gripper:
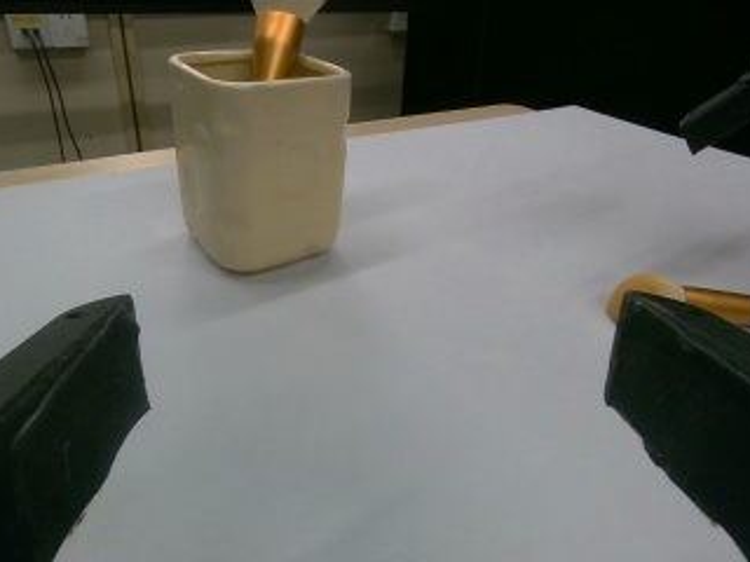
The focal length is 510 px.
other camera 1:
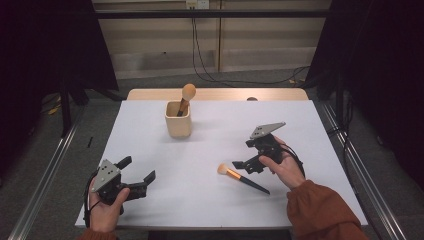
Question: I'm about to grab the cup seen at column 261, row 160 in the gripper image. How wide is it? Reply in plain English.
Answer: Best guess: 0.093 m.

